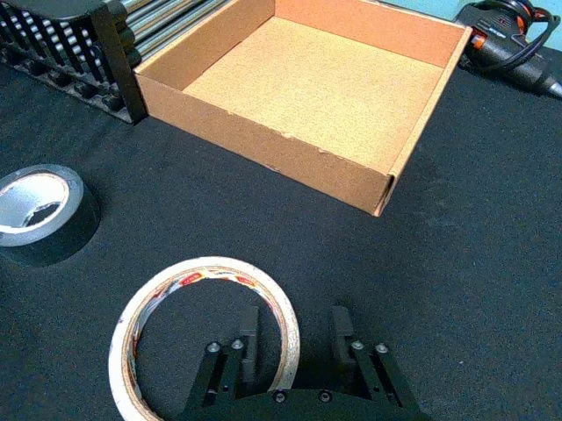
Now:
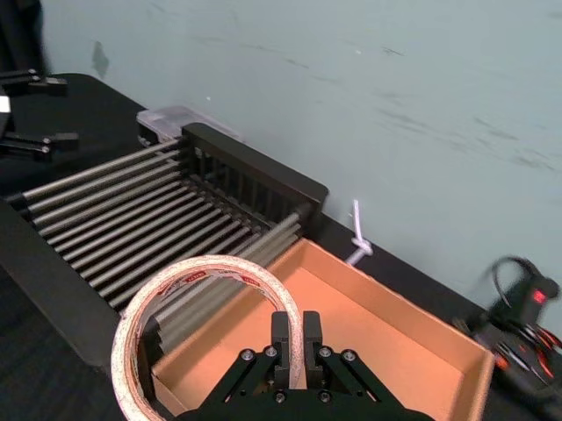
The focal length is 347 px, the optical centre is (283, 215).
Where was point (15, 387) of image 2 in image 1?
[17, 125]
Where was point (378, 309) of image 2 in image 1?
[357, 30]
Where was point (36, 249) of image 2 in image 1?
out of view
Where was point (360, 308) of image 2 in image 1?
[339, 38]
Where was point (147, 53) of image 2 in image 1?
out of view
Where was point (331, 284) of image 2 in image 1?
[307, 23]
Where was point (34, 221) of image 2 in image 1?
out of view
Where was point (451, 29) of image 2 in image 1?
out of view
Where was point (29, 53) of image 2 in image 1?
out of view
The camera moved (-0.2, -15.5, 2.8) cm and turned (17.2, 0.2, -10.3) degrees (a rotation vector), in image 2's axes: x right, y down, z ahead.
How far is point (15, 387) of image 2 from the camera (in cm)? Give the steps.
Match in image 1: (17, 125)
Lens distortion: small
Corrected for the turn = (17, 125) rotated by (-17.2, -0.2, 10.3) degrees = (39, 187)
Disparity in y = 187 - 387 = -200 px
Pixels from centre = 187 - 215 = -28 px
Depth = (focal length * move down - pixels from centre * move ahead) / disparity = (347 * (-15.5) - (-28) * 2.8) / (-200) = (-5378.5 - (-78.4)) / (-200) = -5300.1 / (-200) = 26.5 cm
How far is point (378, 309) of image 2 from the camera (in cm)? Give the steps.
Match in image 1: (357, 30)
Lens distortion: small
Corrected for the turn = (357, 30) rotated by (-17.2, -0.2, 10.3) degrees = (369, 162)
Disparity in y = 162 - 309 = -147 px
Pixels from centre = 162 - 215 = -53 px
Depth = (focal length * move down - pixels from centre * move ahead) / disparity = (347 * (-15.5) - (-53) * 2.8) / (-147) = (-5378.5 - (-148.4)) / (-147) = -5230.1 / (-147) = 35.6 cm
